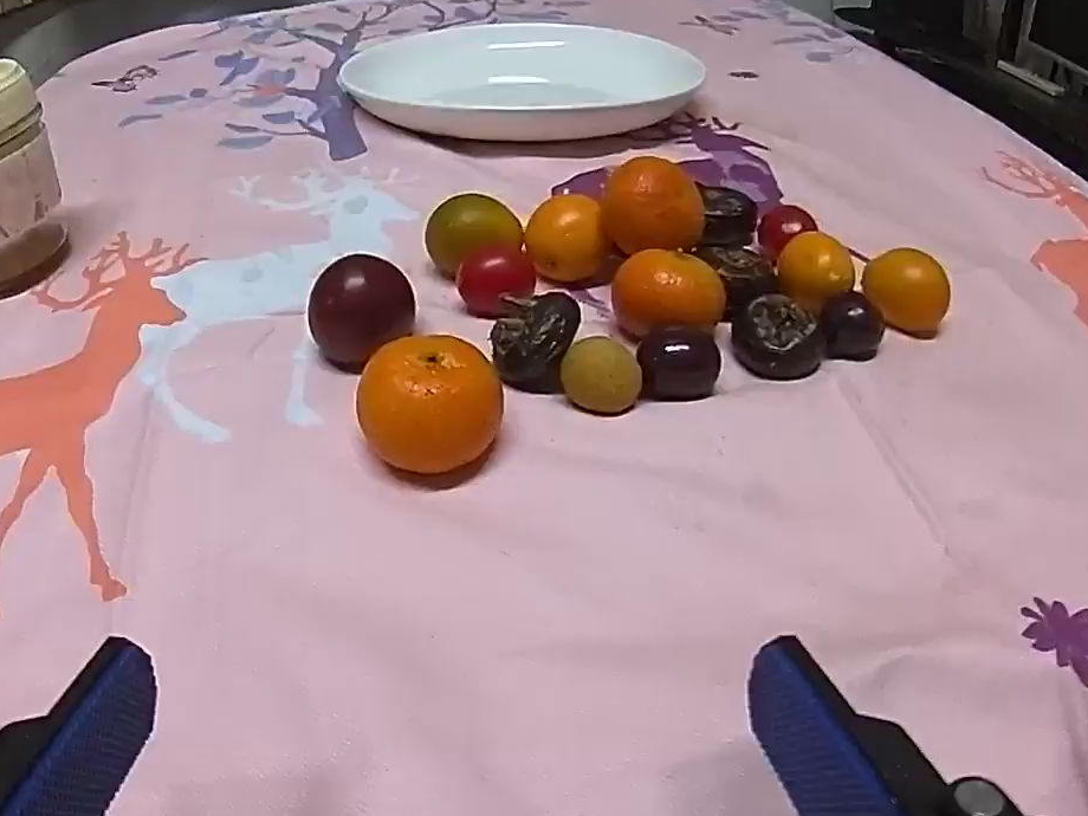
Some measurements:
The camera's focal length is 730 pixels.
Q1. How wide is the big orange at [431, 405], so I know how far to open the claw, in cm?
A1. About 4.4 cm

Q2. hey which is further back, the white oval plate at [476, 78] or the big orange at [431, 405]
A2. The white oval plate

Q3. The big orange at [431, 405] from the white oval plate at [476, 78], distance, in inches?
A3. About 16.1 in

